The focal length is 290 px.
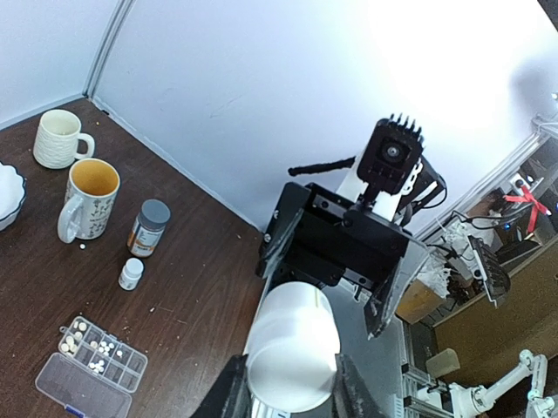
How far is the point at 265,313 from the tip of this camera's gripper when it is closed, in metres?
0.022

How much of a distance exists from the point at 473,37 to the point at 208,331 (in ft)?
2.740

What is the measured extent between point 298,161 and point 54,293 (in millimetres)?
602

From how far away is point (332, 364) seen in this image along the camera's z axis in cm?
8.0

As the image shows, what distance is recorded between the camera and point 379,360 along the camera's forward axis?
728mm

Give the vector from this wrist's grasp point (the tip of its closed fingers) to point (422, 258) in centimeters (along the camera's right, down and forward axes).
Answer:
(9.6, -2.4, 10.2)

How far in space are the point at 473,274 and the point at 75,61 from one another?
1.273 metres

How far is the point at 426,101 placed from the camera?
1.939 feet

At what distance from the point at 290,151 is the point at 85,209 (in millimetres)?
489

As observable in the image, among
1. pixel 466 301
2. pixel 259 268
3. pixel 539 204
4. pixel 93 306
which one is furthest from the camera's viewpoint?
pixel 466 301

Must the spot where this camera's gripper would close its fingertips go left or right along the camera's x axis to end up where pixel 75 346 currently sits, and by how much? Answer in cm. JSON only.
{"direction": "left", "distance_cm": 30.5}

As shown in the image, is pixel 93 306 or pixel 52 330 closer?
pixel 52 330

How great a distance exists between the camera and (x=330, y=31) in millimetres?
555

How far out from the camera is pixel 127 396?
0.326m

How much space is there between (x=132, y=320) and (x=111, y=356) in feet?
0.244

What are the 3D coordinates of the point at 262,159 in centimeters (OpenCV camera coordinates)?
(-6.2, -14.8, 74.0)

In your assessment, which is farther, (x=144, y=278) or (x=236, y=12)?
(x=236, y=12)

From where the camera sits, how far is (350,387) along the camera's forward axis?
7.1cm

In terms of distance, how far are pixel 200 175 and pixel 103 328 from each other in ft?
1.682

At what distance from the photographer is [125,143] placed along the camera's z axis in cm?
65.3

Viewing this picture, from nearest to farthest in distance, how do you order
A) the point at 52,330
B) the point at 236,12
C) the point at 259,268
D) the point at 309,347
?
the point at 309,347 < the point at 259,268 < the point at 52,330 < the point at 236,12

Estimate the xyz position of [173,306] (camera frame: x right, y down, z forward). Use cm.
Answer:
(-20.3, 15.7, 48.0)

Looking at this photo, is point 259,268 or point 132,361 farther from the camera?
point 132,361

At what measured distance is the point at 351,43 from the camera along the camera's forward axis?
0.561 m

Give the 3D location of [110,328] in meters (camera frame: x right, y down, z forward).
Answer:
(-0.275, 0.172, 0.378)

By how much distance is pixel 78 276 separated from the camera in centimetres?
39.1

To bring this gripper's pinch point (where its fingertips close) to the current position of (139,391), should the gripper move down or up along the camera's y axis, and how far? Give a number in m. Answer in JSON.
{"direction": "down", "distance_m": 0.202}
